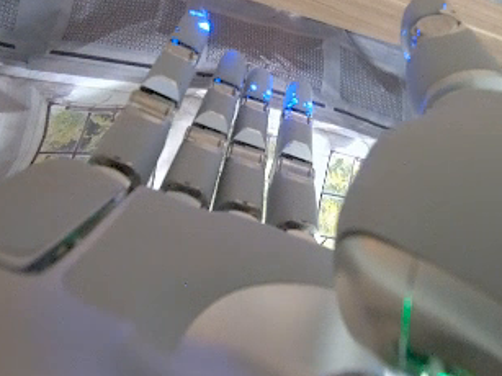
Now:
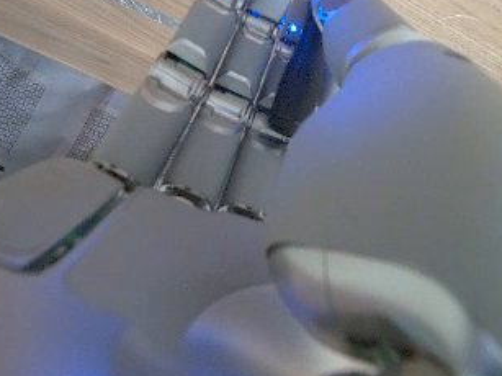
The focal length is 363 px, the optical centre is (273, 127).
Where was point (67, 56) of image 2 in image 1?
out of view
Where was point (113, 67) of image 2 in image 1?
out of view
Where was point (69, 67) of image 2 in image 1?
out of view
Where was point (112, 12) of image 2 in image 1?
out of view
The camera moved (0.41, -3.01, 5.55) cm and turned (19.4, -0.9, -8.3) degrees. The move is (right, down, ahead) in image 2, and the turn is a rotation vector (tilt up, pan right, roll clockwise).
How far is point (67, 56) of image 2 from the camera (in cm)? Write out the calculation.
In image 1: out of view, so can't triangulate
Estimated depth ≈ 50.2 cm
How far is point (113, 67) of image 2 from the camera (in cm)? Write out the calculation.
In image 1: out of view, so can't triangulate
Estimated depth ≈ 48.7 cm
